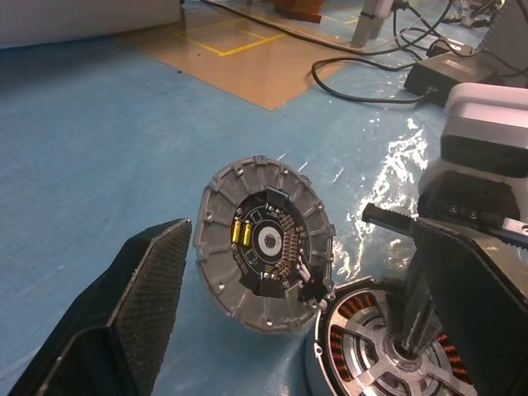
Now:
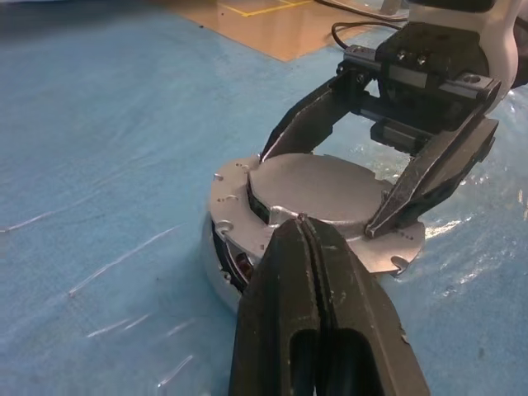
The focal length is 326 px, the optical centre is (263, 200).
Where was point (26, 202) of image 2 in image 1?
[15, 331]
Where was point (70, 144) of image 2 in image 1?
[57, 241]
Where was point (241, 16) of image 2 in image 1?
[218, 56]
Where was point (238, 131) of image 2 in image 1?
hidden
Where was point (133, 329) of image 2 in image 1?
out of view
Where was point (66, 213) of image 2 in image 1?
hidden
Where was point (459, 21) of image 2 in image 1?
[499, 144]
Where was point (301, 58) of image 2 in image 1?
[286, 104]
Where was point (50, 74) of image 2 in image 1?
[21, 145]
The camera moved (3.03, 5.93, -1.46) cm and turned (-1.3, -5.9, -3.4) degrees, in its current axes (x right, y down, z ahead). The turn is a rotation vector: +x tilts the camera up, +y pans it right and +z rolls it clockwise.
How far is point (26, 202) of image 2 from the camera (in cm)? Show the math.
Same point in image 1: (15, 331)
Lens distortion: small
Without the rotation = (15, 331) rotated by (1.3, 5.9, 3.4) degrees = (60, 301)
Parallax in y = 301 - 202 = 99 px
Pixels from centre = 301 - 200 = 101 px
Depth = (focal length * move down - pixels from centre * move ahead) / parallax = (326 * 5.93 - 101 * (-1.46)) / 99 = (1933.18 - (-147.46)) / 99 = 2080.64 / 99 = 21.0 cm
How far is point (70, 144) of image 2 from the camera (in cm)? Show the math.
Same point in image 1: (57, 241)
Lens distortion: small
Without the rotation = (57, 241) rotated by (1.3, 5.9, 3.4) degrees = (100, 221)
Parallax in y = 221 - 144 = 77 px
Pixels from centre = 221 - 200 = 21 px
Depth = (focal length * move down - pixels from centre * move ahead) / parallax = (326 * 5.93 - 21 * (-1.46)) / 77 = (1933.18 - (-30.66)) / 77 = 1963.84 / 77 = 25.5 cm
